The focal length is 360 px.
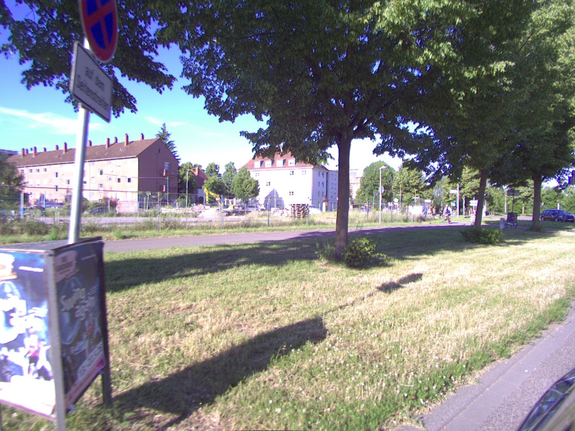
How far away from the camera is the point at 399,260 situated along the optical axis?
10.2 metres

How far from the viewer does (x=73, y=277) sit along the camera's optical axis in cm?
692

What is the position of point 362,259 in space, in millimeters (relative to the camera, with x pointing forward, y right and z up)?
(9434, 1952, -1099)

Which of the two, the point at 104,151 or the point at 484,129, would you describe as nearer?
the point at 484,129

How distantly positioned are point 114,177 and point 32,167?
91.5ft

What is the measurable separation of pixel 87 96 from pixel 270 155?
5840 mm

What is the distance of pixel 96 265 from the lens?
26.5 feet

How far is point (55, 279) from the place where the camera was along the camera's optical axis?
22.4 feet

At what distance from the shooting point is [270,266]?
8.70m

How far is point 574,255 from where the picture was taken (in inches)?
430

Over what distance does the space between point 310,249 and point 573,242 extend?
1123 centimetres

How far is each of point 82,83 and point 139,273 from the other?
6336mm

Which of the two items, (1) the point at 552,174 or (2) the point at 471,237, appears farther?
(1) the point at 552,174

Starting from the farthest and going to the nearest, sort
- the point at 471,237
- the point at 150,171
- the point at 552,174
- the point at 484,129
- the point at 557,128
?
the point at 150,171, the point at 552,174, the point at 557,128, the point at 471,237, the point at 484,129

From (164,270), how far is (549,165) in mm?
22800

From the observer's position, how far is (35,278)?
6754mm

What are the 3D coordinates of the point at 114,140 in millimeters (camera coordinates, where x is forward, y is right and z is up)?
(69380, -34488, 14228)

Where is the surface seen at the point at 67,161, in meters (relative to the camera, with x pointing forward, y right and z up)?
(68.11, -43.23, 10.16)

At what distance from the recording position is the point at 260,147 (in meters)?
7.72

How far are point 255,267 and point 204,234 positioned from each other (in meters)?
8.33

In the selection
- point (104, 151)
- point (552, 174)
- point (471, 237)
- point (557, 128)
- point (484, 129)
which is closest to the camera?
point (484, 129)

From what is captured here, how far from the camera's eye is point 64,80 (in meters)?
1.90

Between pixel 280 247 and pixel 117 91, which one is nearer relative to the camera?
pixel 117 91
